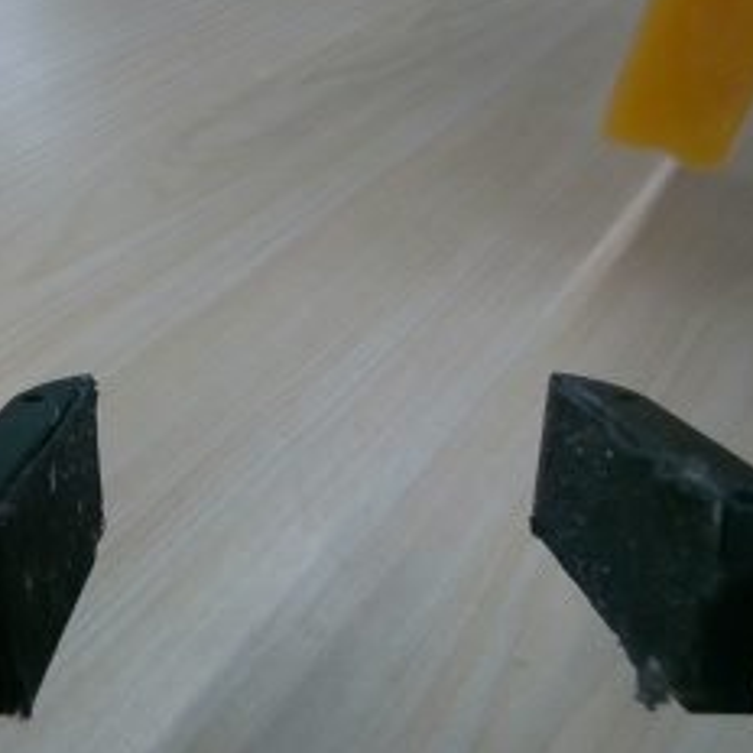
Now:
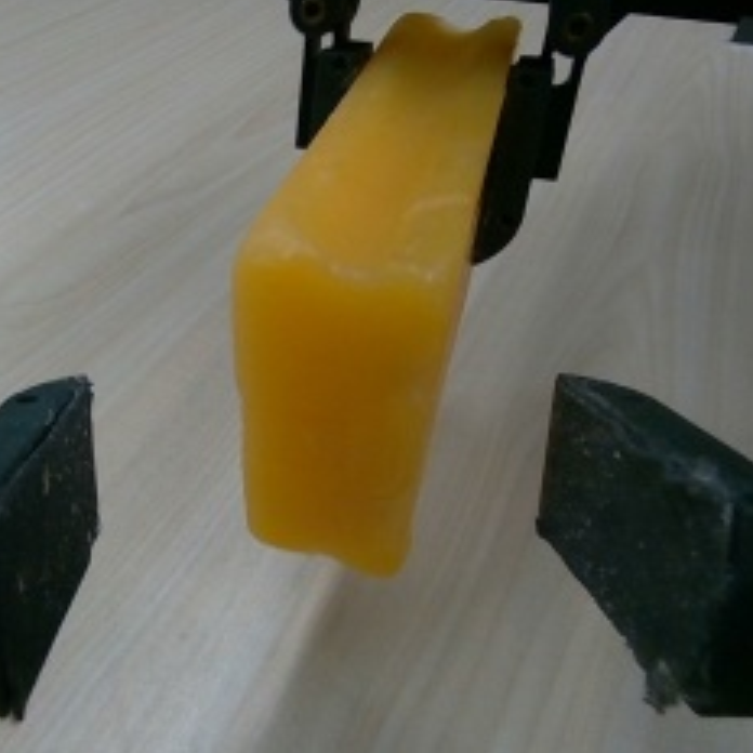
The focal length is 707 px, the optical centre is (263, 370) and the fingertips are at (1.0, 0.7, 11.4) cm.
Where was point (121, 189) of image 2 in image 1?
[298, 62]
